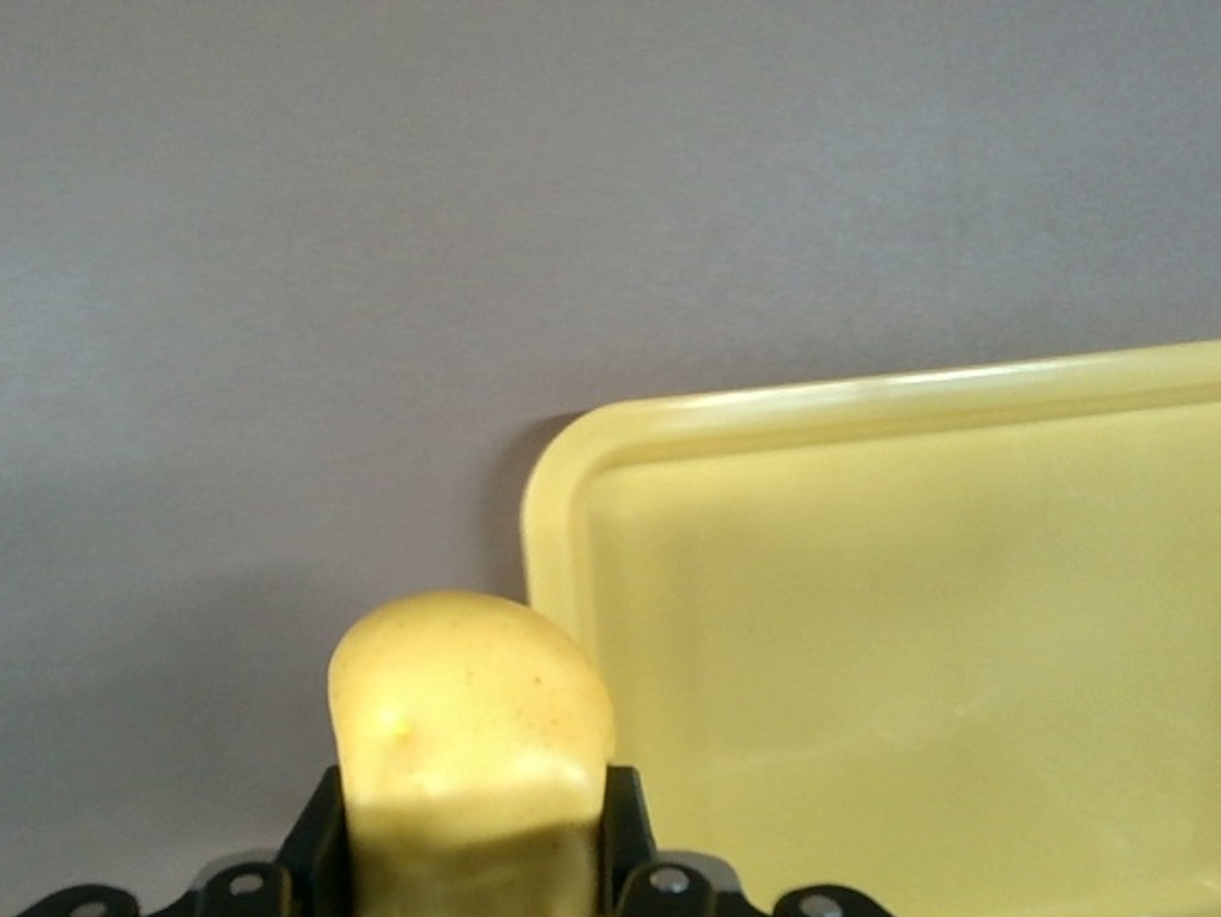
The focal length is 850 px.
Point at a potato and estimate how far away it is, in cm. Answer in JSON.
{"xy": [472, 715], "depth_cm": 14.4}
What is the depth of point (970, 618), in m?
0.311
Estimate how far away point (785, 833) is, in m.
0.319
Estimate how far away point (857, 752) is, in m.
0.316
